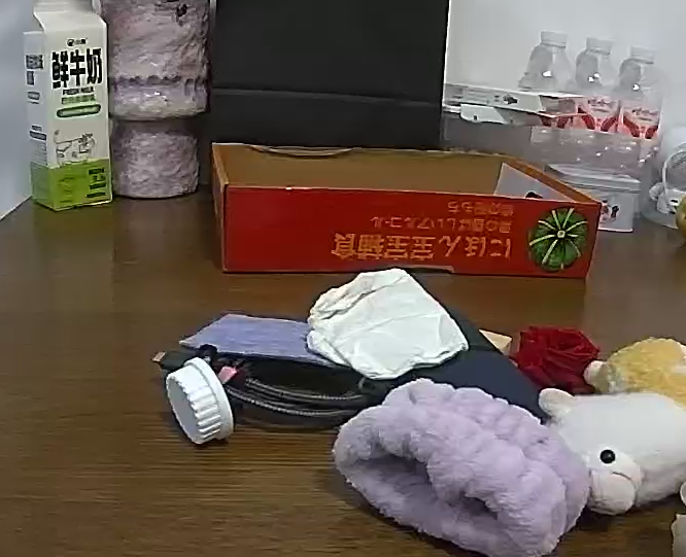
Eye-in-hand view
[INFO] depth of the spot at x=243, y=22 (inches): 32
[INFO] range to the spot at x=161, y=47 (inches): 31
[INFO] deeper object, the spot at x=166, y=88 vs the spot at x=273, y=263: spot at x=166, y=88
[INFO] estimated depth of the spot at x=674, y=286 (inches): 27
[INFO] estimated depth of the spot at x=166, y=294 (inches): 22
